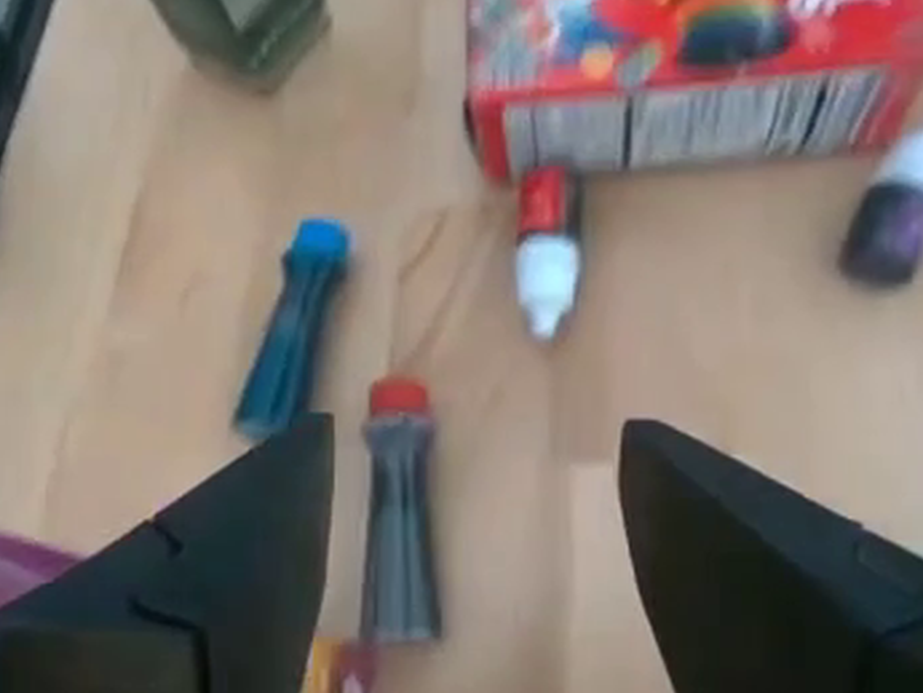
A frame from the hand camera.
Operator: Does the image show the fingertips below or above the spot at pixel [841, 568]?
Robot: Above.
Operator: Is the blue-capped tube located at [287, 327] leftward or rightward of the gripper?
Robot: Left.
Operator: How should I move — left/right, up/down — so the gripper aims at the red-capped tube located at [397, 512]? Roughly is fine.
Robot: Left by 15 mm / down by 69 mm.
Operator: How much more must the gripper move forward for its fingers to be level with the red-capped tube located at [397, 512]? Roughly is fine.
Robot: 87 mm.
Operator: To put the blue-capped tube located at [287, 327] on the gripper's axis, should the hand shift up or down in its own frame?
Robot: Down.
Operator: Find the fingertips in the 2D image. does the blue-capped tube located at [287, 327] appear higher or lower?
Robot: Higher.
